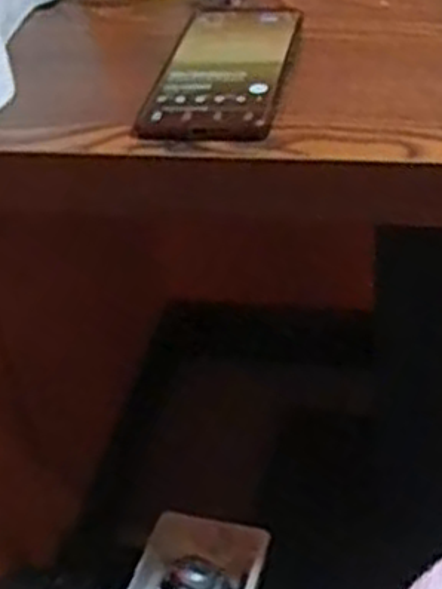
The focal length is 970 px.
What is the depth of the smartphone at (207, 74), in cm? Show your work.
Opposite edges: (134, 132), (301, 14)
Real size across the line of sight ≈ 12.0 cm
Size in the image = sqrt((301 - 134)^2 + (132 - 14)^2) = 204 px
Distance = focal length * real size / size in the image = 970 * 12.0 / 204 = 57.1 cm
